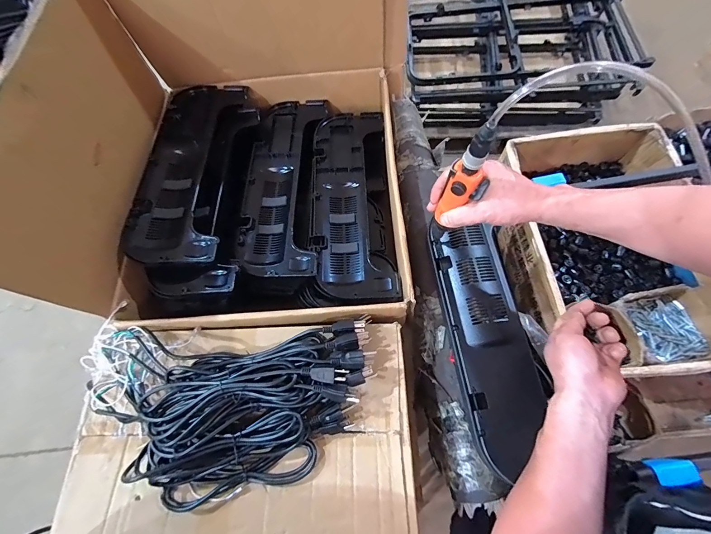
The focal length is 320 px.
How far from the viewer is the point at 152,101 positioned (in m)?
0.713

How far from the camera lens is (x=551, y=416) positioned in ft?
1.278

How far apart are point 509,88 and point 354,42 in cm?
116.7

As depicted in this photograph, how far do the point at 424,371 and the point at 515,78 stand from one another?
1.531 metres

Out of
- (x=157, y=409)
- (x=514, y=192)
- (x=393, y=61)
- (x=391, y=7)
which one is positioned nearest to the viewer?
(x=514, y=192)

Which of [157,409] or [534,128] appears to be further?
[534,128]

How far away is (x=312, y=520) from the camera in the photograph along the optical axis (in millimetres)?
462

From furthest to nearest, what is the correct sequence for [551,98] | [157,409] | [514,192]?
[551,98] → [157,409] → [514,192]

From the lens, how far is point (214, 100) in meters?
0.746

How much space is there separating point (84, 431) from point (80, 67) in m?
0.593

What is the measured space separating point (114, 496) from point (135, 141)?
612 millimetres

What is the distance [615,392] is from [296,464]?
0.455 meters

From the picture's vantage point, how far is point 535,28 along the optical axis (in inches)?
67.80

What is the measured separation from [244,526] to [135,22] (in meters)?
0.924

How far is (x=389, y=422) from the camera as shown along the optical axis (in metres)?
0.501

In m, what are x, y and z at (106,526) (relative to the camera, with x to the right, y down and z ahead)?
(-0.370, 0.386, 0.477)

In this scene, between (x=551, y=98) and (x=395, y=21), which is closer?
(x=395, y=21)

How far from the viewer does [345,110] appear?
2.727ft

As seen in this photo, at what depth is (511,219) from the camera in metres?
0.415

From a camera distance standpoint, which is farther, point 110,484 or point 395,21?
point 395,21

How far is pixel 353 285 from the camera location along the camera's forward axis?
0.629 meters

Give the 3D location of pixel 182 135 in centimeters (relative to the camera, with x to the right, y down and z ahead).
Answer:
(-37.1, -28.3, 68.8)

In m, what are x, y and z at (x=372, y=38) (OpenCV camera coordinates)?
(0.037, -0.488, 0.685)
